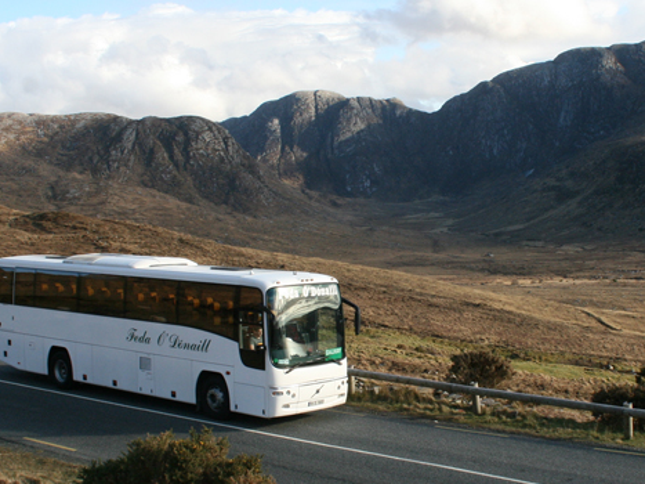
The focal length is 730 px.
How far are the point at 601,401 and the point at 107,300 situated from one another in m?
11.2

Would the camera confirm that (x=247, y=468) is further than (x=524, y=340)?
No

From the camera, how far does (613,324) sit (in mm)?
42199

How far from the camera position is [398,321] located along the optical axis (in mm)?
37630

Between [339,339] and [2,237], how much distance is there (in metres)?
44.7

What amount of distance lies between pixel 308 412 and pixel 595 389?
11.0 meters

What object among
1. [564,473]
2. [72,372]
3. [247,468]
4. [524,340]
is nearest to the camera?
[247,468]

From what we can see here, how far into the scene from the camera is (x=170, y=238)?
187 feet

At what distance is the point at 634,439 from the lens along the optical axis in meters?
13.2

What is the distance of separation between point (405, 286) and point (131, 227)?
23925 mm

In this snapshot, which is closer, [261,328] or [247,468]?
[247,468]

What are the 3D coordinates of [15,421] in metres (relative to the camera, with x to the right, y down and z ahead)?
(-5.78, 3.41, 14.51)

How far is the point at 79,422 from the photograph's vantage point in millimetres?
14404

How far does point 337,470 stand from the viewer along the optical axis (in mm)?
11504

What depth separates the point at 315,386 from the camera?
14.1 metres

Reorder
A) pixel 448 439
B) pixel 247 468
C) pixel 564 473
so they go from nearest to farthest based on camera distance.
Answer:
pixel 247 468 → pixel 564 473 → pixel 448 439

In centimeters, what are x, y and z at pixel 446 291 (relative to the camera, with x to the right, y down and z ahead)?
(881, 346, 5054)

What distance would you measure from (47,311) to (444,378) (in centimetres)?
1096

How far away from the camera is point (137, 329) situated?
606 inches

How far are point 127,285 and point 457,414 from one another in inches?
293

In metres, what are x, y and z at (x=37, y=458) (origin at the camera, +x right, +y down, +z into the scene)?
(-4.50, 3.46, 12.14)

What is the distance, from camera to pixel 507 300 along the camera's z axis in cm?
4878

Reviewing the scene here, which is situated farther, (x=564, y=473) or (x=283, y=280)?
(x=283, y=280)
